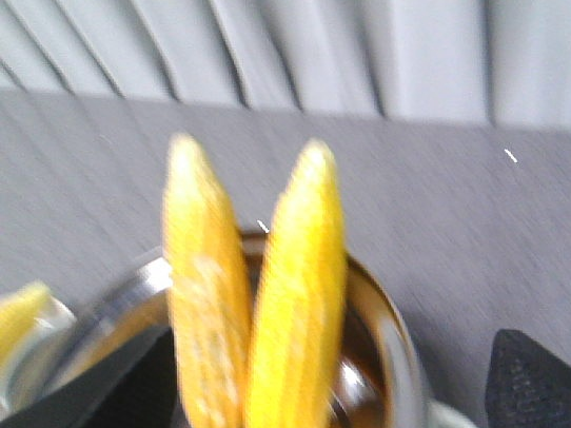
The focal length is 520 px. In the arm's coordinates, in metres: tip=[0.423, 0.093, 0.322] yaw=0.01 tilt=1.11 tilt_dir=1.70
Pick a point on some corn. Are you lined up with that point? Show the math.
Corn: at (209, 293)
Spot straight below the gripper: below the picture
Error right in the picture ≈ -0.107 m
Error up in the picture ≈ 0.124 m
Picture right, in the arm's axes = (cos(yaw), sin(yaw)) = (cos(0.01), sin(0.01)) = (1.000, 0.010)
Picture up, in the arm's axes = (-sin(yaw), cos(yaw)) = (-0.010, 1.000)
Move = error right × picture right + error up × picture up = -0.107 × (1.000, 0.010) + 0.124 × (-0.010, 1.000) = (-0.108, 0.123) m
Target = tip + move = (0.423, 0.093) + (-0.108, 0.123) = (0.315, 0.216) m
Length of the move = √((-0.108)² + 0.123²) = 0.164 m
Lined up (within 0.02 m)? 0.164 ≥ 0.02, so no
